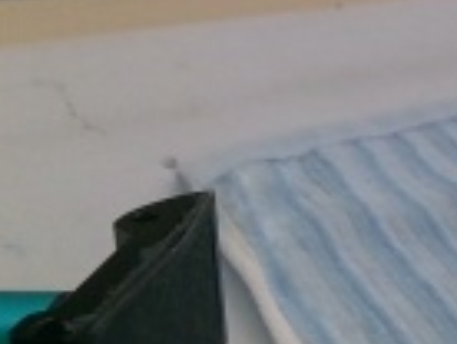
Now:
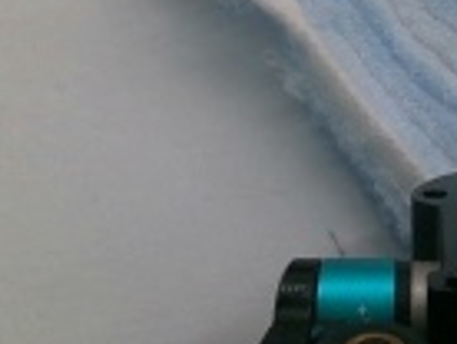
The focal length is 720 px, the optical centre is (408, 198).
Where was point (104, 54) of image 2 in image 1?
hidden
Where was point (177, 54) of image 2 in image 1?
hidden
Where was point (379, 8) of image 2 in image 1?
[333, 242]
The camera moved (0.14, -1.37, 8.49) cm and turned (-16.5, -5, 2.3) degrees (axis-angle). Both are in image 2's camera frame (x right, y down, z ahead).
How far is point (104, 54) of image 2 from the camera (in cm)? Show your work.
In image 1: hidden, so can't triangulate
Depth ≈ 13.5 cm
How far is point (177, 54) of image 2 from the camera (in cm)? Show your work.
In image 1: hidden, so can't triangulate
Depth ≈ 13.7 cm
